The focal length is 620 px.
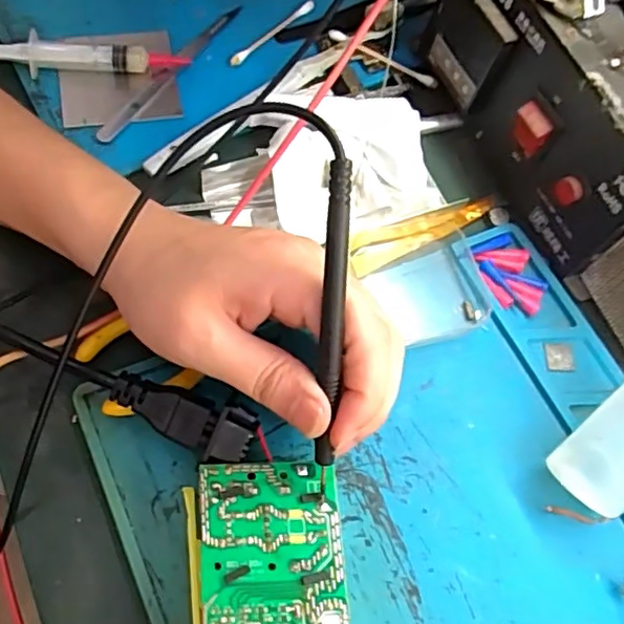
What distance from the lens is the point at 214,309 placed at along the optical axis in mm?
230

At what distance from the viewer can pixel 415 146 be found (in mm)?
368

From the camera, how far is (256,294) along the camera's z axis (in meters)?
0.23

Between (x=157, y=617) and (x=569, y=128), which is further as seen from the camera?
(x=569, y=128)

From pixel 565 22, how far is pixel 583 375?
0.16 metres

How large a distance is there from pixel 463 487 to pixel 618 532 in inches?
2.72

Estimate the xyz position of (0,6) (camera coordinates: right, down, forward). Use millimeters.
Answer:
(-194, -187, 385)

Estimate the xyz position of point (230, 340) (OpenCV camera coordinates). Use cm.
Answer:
(-3.2, 1.1, 23.1)

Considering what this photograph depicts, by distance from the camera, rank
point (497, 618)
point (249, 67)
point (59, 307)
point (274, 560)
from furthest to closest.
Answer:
point (249, 67), point (59, 307), point (497, 618), point (274, 560)

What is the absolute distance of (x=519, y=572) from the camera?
0.902 feet

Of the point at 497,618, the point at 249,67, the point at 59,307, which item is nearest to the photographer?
the point at 497,618

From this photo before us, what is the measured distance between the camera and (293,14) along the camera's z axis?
407 mm

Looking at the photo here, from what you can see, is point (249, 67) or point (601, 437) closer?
point (601, 437)

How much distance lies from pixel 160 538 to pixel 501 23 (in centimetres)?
28.7

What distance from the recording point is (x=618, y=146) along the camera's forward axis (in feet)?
0.94

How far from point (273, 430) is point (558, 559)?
13.7cm

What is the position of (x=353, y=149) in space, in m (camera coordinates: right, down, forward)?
(0.020, -0.085, 0.352)

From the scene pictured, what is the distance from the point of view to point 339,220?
0.21 m

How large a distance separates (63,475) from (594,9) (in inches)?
12.25

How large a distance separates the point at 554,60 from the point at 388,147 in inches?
3.39

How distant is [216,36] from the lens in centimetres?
39.2

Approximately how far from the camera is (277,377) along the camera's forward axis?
23.3cm
